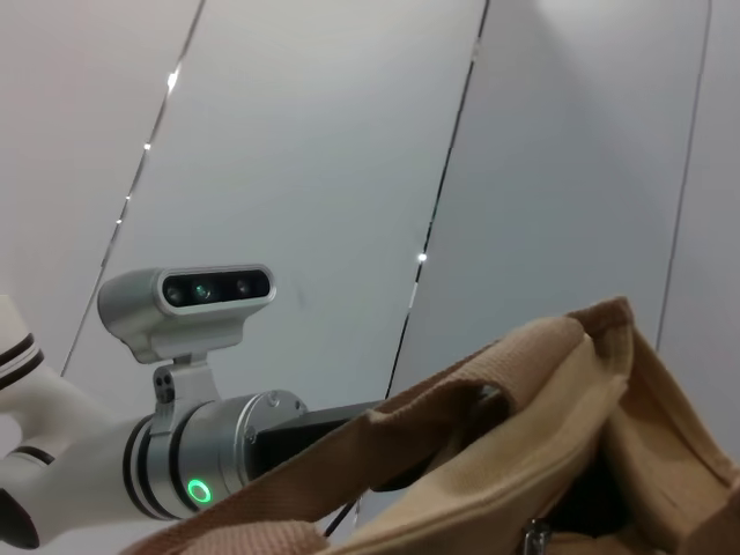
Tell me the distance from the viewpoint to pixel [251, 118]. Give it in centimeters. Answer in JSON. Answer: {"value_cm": 89.2}
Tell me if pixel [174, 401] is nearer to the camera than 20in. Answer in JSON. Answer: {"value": true}
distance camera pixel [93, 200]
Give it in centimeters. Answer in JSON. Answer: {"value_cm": 79.3}
